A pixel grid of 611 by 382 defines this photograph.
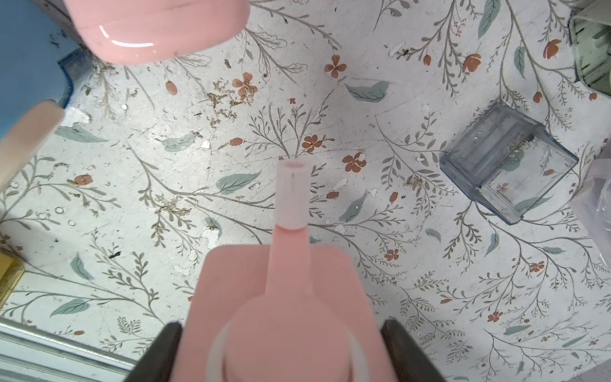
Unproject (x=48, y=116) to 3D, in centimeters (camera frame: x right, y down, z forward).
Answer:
(-10.2, -2.8, 12.3)

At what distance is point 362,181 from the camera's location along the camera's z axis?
24.2 cm

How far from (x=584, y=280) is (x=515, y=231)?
0.136 m

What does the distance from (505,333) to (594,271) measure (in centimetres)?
11.2

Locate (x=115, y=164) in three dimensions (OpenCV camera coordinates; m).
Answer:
(-0.120, -0.016, 0.200)

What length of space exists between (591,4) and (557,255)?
0.747 ft

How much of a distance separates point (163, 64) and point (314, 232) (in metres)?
0.157

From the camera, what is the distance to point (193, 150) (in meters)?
0.204

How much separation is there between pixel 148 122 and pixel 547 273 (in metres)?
0.389

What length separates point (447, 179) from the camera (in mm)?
255

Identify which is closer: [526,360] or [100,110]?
[100,110]

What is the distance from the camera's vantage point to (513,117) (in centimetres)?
20.7

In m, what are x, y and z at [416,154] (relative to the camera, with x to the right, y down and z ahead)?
(0.078, -0.025, 0.236)

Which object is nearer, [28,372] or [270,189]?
[270,189]

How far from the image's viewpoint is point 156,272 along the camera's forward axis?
25.9 centimetres

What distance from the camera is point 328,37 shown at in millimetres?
178

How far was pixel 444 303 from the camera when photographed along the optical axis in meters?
0.349

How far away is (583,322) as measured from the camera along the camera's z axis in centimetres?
42.0

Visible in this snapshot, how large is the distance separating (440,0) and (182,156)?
0.579 feet

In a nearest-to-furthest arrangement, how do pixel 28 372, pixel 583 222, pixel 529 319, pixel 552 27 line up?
pixel 552 27
pixel 583 222
pixel 28 372
pixel 529 319

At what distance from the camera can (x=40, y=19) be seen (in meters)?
0.138

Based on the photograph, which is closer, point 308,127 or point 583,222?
point 308,127

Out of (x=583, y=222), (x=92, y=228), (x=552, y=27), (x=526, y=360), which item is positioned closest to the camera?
(x=552, y=27)
